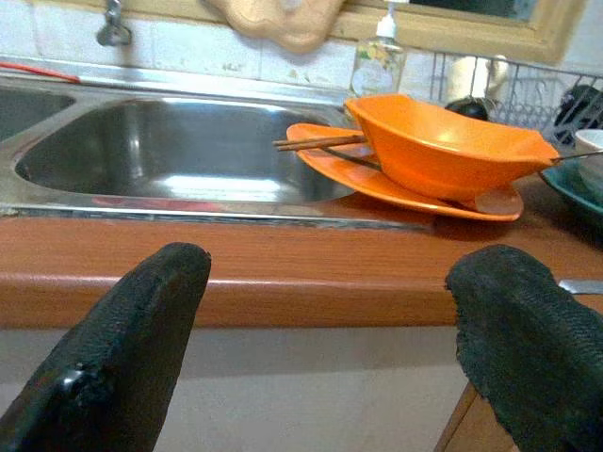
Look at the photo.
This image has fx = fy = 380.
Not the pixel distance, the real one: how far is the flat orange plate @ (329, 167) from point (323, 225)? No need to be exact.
8 centimeters
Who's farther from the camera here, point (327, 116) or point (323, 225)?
point (327, 116)
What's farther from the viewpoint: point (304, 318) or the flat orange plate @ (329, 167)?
the flat orange plate @ (329, 167)
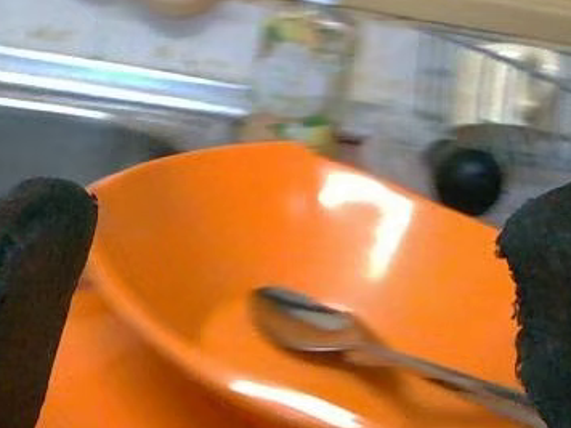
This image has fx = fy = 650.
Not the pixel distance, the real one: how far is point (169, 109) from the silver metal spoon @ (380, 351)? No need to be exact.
38 centimeters
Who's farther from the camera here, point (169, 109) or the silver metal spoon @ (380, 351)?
point (169, 109)
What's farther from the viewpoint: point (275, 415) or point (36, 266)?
point (275, 415)
